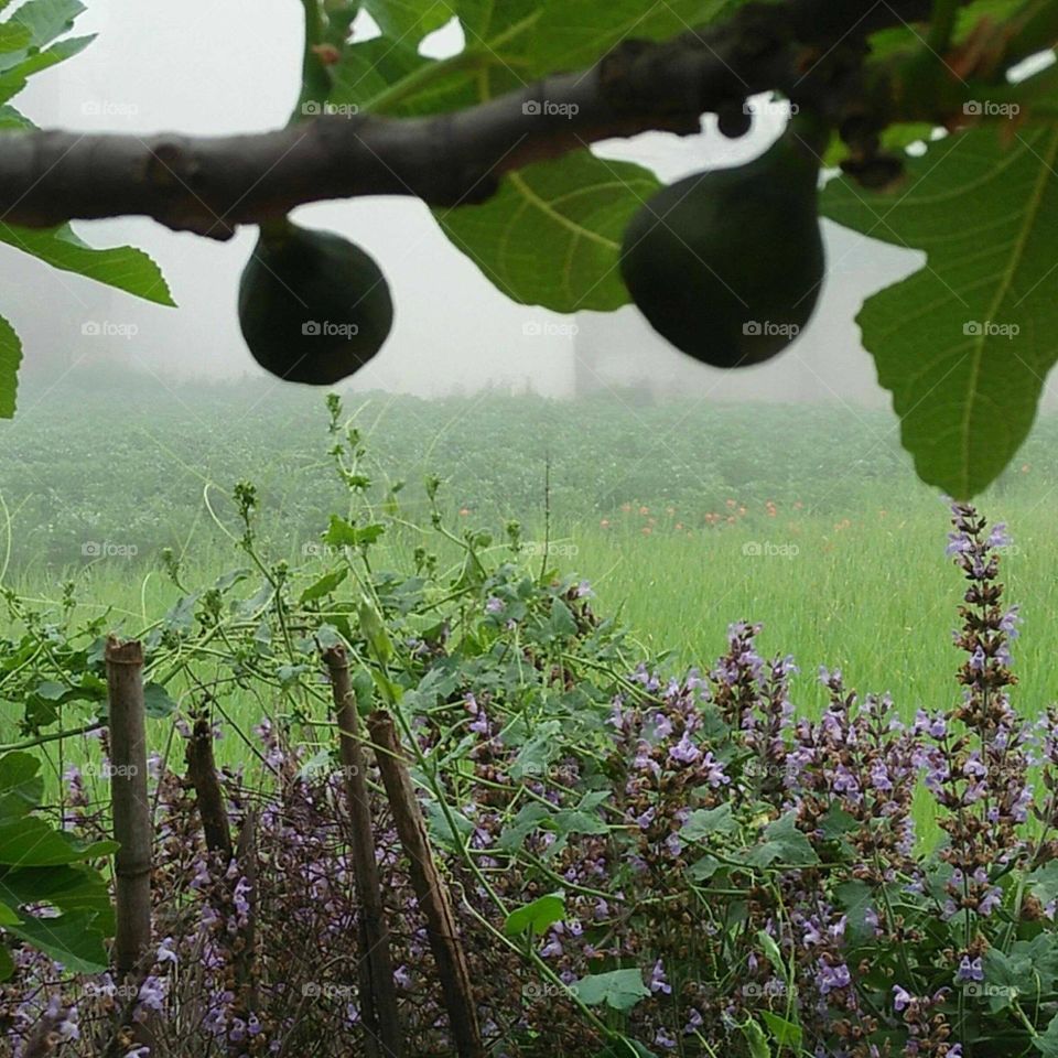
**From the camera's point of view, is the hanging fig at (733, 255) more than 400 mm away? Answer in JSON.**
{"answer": true}

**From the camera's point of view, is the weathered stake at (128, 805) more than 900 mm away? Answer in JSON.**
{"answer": true}

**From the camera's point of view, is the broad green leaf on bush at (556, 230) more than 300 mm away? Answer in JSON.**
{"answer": true}

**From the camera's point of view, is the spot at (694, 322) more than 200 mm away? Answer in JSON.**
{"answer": true}

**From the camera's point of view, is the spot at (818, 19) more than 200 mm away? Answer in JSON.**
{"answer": true}

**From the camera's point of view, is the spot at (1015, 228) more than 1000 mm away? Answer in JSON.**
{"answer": false}

